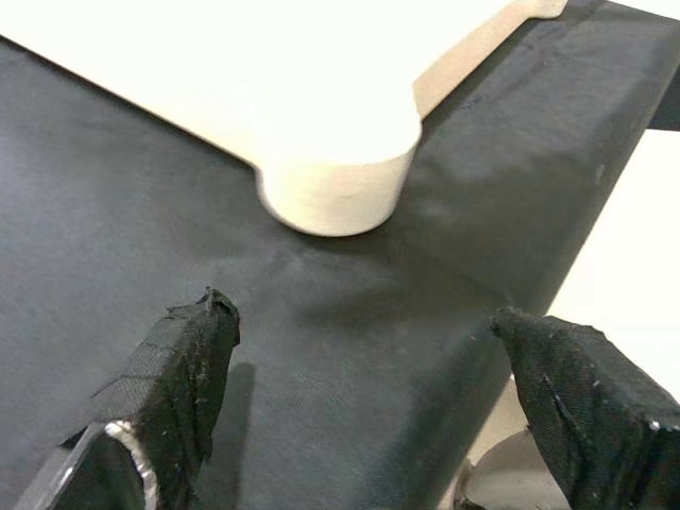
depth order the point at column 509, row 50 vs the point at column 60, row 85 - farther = the point at column 509, row 50
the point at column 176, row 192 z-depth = 18.4cm
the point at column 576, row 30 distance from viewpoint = 35.9cm
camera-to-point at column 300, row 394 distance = 13.4cm
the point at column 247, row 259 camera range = 16.6cm
